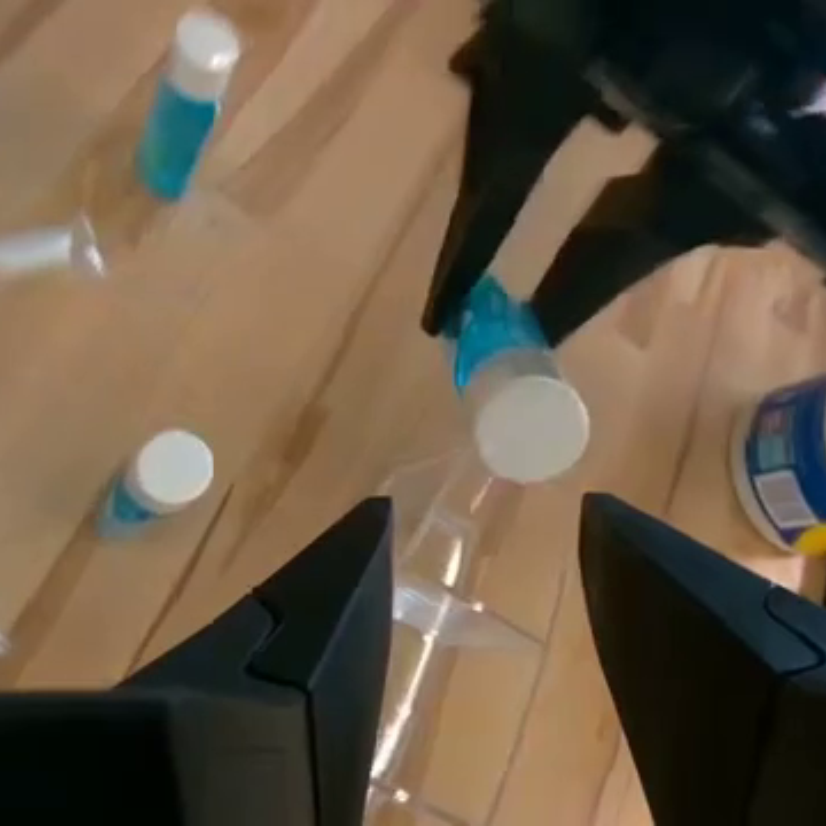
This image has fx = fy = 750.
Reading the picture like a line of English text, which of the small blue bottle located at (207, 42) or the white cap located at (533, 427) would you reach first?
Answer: The small blue bottle.
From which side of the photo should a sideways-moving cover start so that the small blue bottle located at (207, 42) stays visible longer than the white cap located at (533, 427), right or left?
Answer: Right.
